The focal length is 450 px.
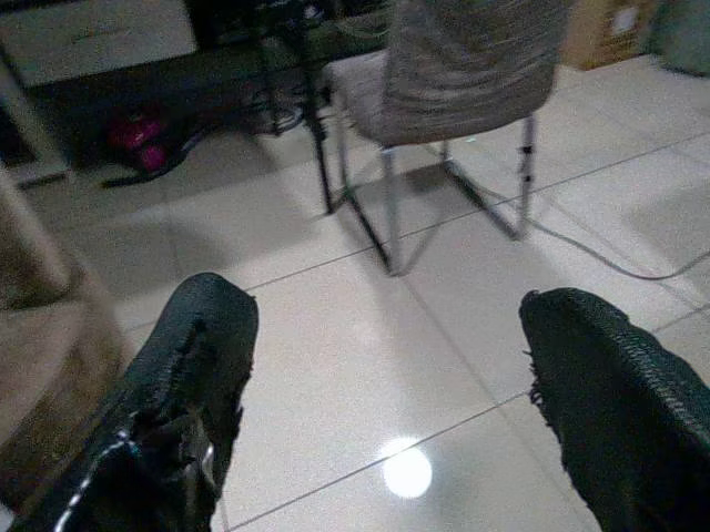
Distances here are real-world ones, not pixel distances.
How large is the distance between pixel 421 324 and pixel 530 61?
0.600 m

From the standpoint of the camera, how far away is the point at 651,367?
66mm

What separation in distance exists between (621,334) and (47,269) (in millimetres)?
804

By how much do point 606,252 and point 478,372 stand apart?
1.712 ft

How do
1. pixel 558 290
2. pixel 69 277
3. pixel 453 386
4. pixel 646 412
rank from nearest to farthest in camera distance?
pixel 646 412 < pixel 558 290 < pixel 69 277 < pixel 453 386

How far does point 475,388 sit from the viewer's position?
3.078 feet

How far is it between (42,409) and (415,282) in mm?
815

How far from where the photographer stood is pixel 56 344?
2.189ft

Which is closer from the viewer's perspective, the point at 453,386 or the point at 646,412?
the point at 646,412

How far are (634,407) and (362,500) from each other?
0.848 m

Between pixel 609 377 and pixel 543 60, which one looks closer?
pixel 609 377

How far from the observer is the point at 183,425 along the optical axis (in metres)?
0.063

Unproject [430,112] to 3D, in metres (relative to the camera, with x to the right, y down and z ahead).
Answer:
(0.147, -0.289, 0.864)

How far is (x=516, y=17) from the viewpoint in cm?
75.4

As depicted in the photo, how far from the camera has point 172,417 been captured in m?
0.061

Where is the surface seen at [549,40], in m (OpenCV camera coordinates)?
(0.365, -0.417, 0.837)

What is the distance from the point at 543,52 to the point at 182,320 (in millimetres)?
963

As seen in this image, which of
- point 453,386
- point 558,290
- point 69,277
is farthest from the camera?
point 453,386

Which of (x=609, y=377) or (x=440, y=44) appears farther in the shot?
(x=440, y=44)

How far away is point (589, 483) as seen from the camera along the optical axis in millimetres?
76

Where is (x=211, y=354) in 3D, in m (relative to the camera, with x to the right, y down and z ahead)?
(-0.023, 0.015, 0.073)

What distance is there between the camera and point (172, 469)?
0.061 meters

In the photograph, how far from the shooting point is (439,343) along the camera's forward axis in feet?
3.360
